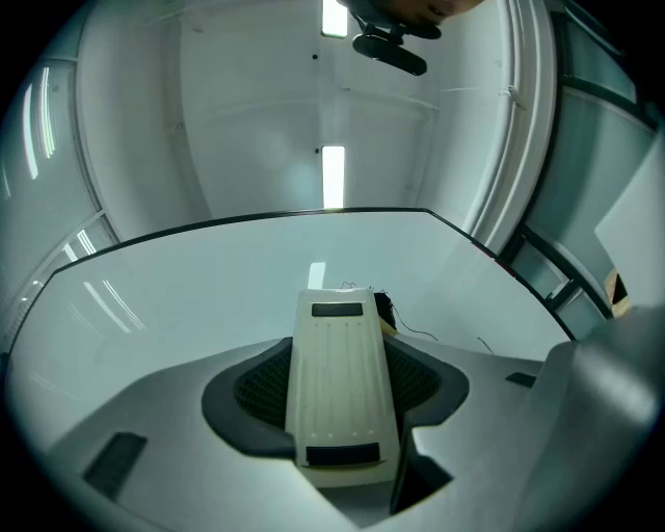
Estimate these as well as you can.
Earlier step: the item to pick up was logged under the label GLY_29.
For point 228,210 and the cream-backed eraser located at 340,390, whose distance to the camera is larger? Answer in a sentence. Between point 228,210 and the cream-backed eraser located at 340,390, the one lying at greater depth is point 228,210.
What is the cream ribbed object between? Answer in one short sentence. It is between the two dark jaws of the gripper.
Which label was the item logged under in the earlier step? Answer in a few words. GLY_29
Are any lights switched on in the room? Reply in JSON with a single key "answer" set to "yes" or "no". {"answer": "yes"}
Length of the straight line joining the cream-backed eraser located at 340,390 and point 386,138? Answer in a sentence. From the cream-backed eraser located at 340,390 to point 386,138 it is 1.91 meters.
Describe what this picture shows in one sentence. A fisheye view from a gripper shows a cream, ribbed block with dark strips at its ends in front of a glossy white surface, in a room with bright lights.
